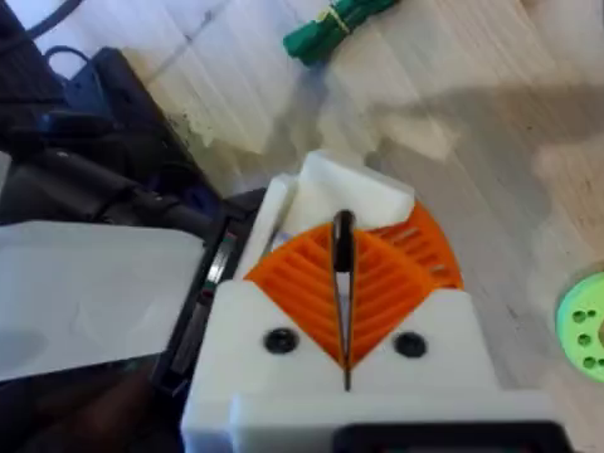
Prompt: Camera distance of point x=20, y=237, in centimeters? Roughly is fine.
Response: 16 centimeters

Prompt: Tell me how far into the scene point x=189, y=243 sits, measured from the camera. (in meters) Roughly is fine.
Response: 0.22 meters

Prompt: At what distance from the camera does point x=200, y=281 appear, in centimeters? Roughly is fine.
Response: 22 centimeters

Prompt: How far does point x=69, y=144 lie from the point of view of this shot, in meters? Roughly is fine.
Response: 0.28 meters

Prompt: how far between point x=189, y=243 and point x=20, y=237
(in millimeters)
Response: 68 millimeters

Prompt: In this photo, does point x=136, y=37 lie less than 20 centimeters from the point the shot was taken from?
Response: No

